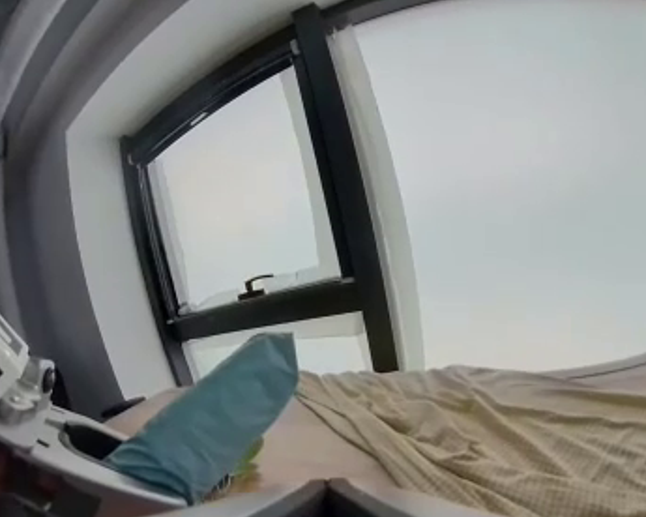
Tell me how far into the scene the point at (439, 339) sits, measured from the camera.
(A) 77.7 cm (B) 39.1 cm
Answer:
A
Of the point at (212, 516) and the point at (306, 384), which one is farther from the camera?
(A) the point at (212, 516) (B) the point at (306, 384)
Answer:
B
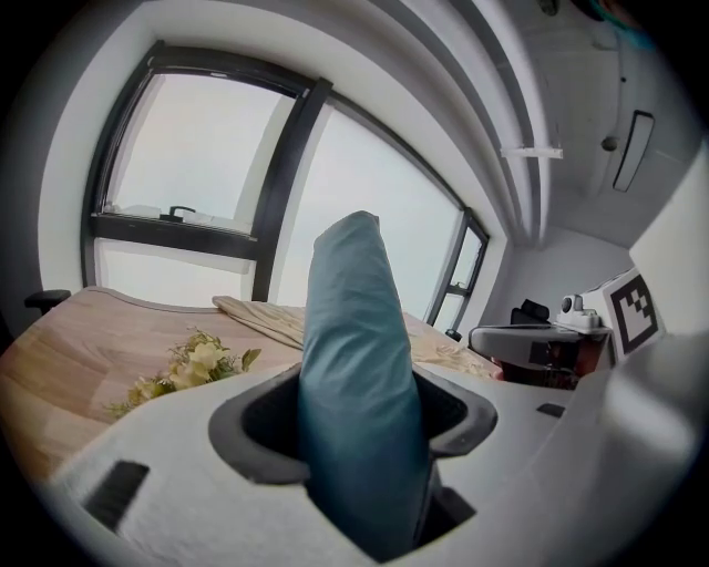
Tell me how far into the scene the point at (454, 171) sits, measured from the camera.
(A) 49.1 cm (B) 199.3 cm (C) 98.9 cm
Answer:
C
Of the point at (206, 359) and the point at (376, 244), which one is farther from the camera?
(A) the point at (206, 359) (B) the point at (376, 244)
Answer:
A
